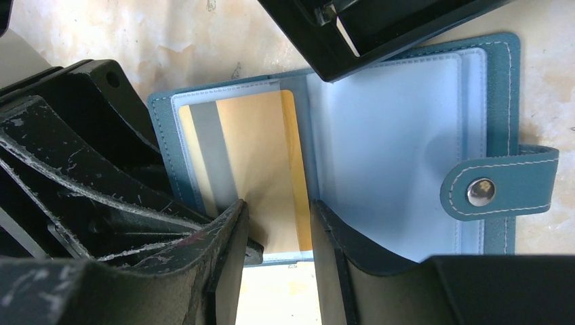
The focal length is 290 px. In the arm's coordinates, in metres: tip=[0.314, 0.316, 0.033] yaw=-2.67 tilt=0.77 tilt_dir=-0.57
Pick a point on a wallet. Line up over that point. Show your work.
Wallet: at (388, 142)
Spot straight below the gripper: (279, 204)
Gap right in the picture ~ 0.049 m
Gap up in the picture ~ 0.034 m
Picture right, in the arm's axes = (cos(yaw), sin(yaw)) = (cos(-2.67), sin(-2.67)) = (-0.891, -0.454)
Picture up, in the arm's axes = (-sin(yaw), cos(yaw)) = (0.454, -0.891)
Move = gap right * picture right + gap up * picture up = 0.049 * (-0.891, -0.454) + 0.034 * (0.454, -0.891) = (-0.028, -0.053) m
Goal = tip + move = (0.314, 0.316) + (-0.028, -0.053) = (0.286, 0.263) m
Distance to move = sqrt((-0.028)**2 + (-0.053)**2) = 0.060 m
Lined up already (within 0.02 m)? 0.060 >= 0.02, so no
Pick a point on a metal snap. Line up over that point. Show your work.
Metal snap: at (482, 186)
Spot straight below the gripper: (279, 204)
Gap right in the picture ~ 0.085 m
Gap up in the picture ~ 0.023 m
Picture right, in the arm's axes = (cos(yaw), sin(yaw)) = (cos(-2.67), sin(-2.67)) = (-0.891, -0.454)
Picture up, in the arm's axes = (-sin(yaw), cos(yaw)) = (0.454, -0.891)
Move = gap right * picture right + gap up * picture up = 0.085 * (-0.891, -0.454) + 0.023 * (0.454, -0.891) = (-0.065, -0.059) m
Goal = tip + move = (0.314, 0.316) + (-0.065, -0.059) = (0.249, 0.257) m
Distance to move = sqrt((-0.065)**2 + (-0.059)**2) = 0.088 m
Lined up already (within 0.02 m)? 0.088 >= 0.02, so no
